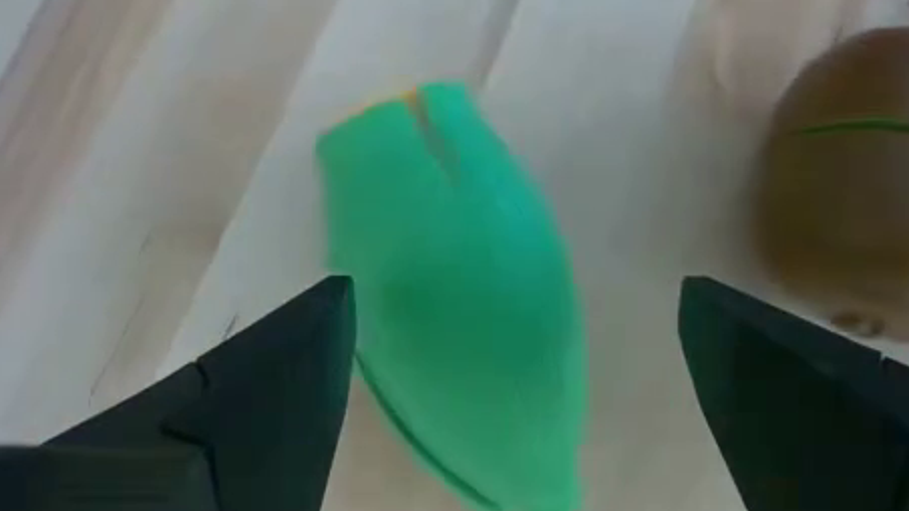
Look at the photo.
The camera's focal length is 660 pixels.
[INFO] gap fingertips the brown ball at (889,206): 6.8 cm
